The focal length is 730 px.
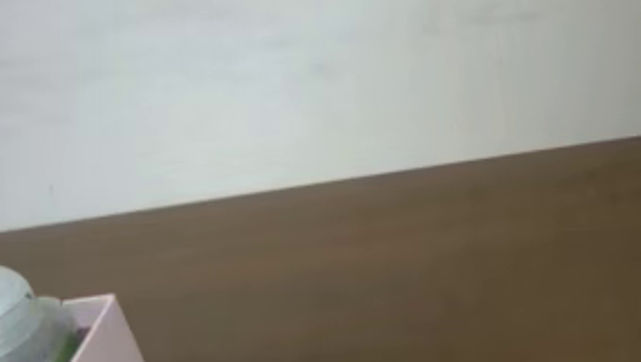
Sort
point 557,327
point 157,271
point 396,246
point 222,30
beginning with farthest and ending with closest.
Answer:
point 222,30
point 157,271
point 396,246
point 557,327

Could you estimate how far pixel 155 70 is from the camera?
61.9 cm

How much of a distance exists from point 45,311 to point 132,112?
35.3cm

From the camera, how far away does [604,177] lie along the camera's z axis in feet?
1.75

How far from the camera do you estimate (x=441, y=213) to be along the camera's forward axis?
537 mm

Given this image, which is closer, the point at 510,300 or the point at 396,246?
the point at 510,300

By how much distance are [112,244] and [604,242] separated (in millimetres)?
387

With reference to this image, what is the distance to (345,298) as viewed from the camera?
1.503 ft

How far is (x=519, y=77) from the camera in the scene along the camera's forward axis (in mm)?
580

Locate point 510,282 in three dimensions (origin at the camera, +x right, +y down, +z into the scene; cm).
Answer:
(11.7, 6.2, 43.1)

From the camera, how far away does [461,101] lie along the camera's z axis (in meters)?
0.59

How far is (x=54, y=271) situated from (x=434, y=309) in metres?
0.32

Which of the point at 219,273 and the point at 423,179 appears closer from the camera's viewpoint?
the point at 219,273

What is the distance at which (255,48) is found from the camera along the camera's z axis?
23.61 inches

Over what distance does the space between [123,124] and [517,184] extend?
13.05 inches

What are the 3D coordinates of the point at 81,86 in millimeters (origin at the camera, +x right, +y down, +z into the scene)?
(-192, -76, 633)

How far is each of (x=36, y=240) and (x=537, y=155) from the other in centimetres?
43.5

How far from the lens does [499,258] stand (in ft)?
1.51

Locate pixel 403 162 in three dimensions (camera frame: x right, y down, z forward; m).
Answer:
(0.072, -0.016, 0.622)

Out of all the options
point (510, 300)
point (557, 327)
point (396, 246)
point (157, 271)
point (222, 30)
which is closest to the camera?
point (557, 327)

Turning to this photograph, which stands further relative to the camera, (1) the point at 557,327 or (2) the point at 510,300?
(2) the point at 510,300

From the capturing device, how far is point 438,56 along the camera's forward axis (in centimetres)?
58.3

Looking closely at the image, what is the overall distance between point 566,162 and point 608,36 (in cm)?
10.2
